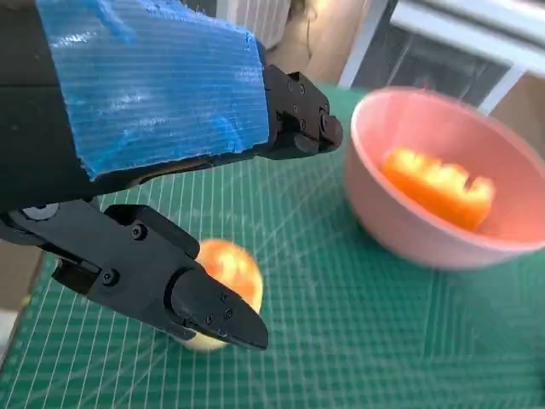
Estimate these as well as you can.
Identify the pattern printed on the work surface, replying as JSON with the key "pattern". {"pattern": "grid of thin white lines"}
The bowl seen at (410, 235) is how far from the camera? 24.7 centimeters.
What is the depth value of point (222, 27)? 6.9 centimeters.
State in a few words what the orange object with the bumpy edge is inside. Inside the pink bowl
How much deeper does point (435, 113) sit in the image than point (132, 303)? 27.9 centimeters.
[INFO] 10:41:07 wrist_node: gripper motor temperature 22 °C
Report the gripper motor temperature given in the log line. 22 °C
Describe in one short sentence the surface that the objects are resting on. The objects are resting on a green mat.
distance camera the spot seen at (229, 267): 21.0 centimeters.
